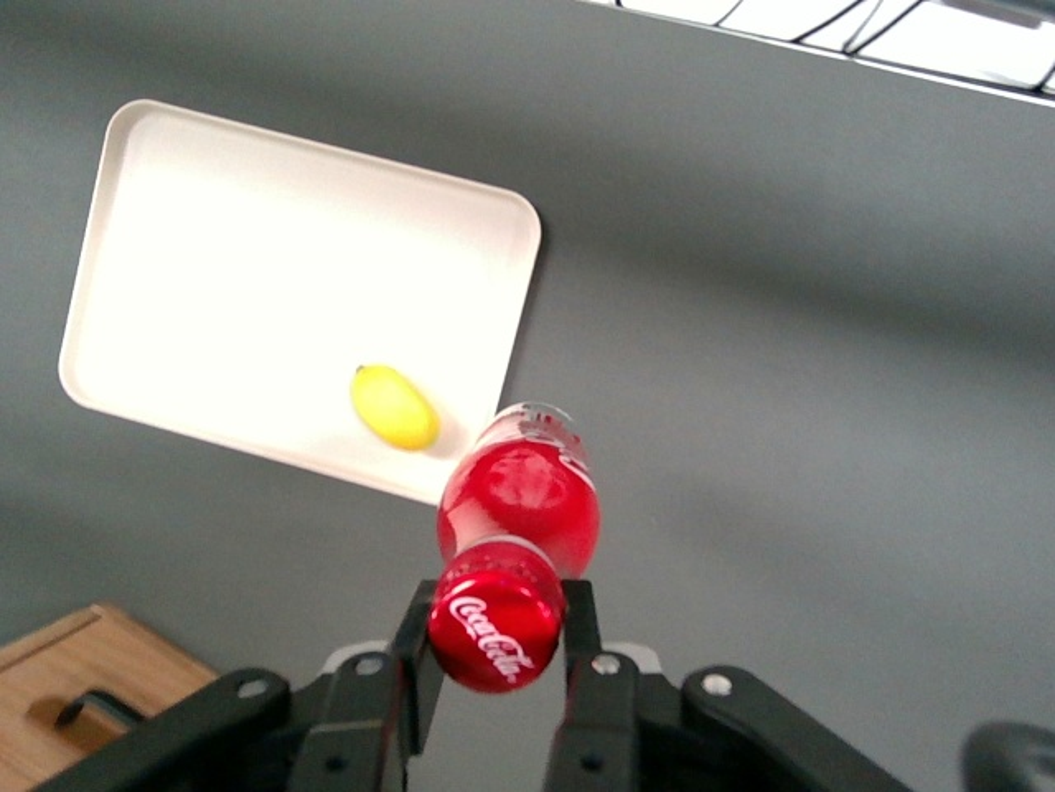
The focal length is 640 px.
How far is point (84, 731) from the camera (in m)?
0.445
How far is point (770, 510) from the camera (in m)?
0.533
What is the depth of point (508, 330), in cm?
53.3
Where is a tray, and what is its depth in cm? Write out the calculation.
Location: (257, 263)
Edges: (83, 247), (508, 357)
Size in pixels = √((508 − 83)² + (357 − 247)²) = 439 px
Actual size ≈ 38.3 cm
Distance = focal length × actual size ÷ size in pixels = 640 × 38.3 ÷ 439 = 55.8 cm
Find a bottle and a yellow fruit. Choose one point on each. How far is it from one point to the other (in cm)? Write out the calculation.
Bottle: pixel (518, 518), depth ≈ 17.0 cm
Yellow fruit: pixel (389, 405), depth ≈ 49.7 cm
Gap in the image plane ≈ 11.2 cm
Depth gap = 49.7 − 17.0 = 32.7 cm
Distance = √(gap in the image plane² + depth gap²) = √(11.2² + 32.7²) = 34.6 cm
